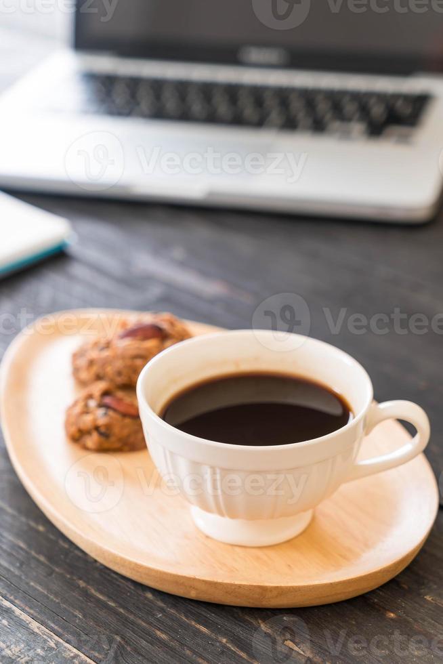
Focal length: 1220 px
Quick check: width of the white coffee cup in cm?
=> 10.8 cm
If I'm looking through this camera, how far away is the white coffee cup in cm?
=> 44.4 cm
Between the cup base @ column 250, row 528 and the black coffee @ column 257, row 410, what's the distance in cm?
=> 4.8 cm
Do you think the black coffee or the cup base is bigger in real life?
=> the black coffee
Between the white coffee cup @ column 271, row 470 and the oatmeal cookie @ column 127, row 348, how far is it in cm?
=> 13.1 cm
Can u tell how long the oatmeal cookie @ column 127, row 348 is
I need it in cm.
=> 5.5 cm
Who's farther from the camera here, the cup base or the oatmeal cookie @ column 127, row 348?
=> the oatmeal cookie
